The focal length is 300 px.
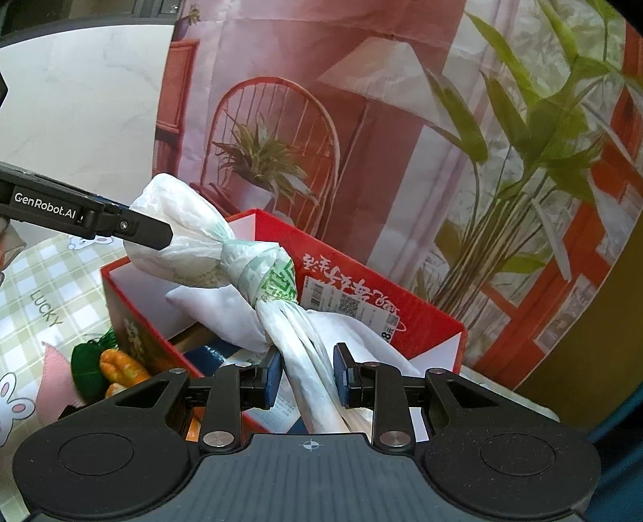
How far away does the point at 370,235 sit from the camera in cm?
54.3

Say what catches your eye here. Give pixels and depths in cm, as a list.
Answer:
- knot (261, 269): 15.6 cm
- red cardboard box (362, 281): 34.2 cm

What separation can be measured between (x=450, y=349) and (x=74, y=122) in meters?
1.255

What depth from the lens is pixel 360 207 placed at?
532mm

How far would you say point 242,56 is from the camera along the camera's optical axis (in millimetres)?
544

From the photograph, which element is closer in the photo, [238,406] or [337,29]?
[238,406]

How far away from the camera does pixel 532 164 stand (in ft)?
1.063

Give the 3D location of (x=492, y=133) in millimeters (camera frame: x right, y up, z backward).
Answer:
(272, 219, -346)

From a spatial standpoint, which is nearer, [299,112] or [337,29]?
[337,29]

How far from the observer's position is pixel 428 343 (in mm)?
323

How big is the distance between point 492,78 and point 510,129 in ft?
0.279

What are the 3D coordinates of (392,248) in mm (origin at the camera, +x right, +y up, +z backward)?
(150, 58, -525)

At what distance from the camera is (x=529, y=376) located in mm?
421

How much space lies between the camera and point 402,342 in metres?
0.341

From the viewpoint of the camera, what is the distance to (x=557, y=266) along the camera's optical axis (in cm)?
34.6

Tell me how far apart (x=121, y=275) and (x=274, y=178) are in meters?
0.449

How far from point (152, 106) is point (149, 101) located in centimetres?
2.4

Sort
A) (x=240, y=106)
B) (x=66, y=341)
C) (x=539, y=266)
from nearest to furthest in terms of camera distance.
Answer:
(x=66, y=341)
(x=539, y=266)
(x=240, y=106)
